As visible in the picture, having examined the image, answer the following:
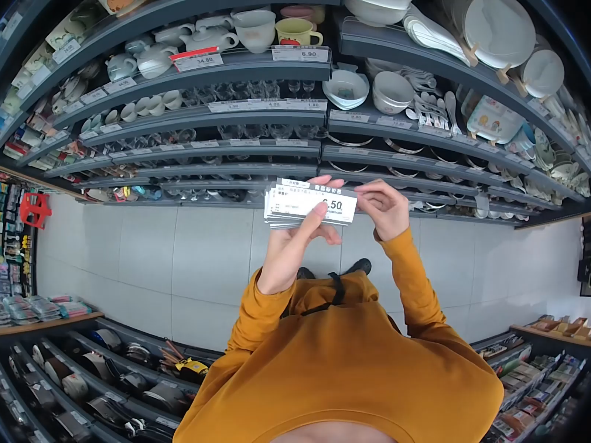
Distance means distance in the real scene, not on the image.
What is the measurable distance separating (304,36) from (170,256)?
5.431 ft

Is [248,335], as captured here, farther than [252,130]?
No

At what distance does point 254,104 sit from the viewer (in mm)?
496

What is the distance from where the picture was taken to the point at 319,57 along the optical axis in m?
0.332

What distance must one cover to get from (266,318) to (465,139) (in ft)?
2.363

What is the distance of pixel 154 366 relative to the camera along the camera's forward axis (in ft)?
3.904

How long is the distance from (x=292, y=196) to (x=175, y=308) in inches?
65.93

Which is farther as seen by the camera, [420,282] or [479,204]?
[479,204]

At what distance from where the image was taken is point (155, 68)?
0.333m

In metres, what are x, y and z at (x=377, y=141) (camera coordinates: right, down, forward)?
(0.295, -0.283, 0.737)

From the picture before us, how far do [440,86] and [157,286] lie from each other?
2.047 meters

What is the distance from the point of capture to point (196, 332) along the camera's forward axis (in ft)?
4.823

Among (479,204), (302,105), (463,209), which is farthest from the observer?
(463,209)

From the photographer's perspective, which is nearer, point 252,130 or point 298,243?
point 298,243

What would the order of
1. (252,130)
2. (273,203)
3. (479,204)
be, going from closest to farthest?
(273,203), (252,130), (479,204)

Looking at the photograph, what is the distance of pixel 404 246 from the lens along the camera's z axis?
1.094 feet

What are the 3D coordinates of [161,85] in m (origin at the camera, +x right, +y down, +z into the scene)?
(-0.381, -0.404, 0.488)

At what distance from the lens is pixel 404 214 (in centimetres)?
32.8

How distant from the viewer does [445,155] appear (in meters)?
0.730

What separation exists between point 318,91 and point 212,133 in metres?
0.384

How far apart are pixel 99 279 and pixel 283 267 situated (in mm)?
2307

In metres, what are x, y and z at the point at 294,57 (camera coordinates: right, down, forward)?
(0.004, -0.298, 0.334)

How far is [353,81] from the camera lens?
0.510m
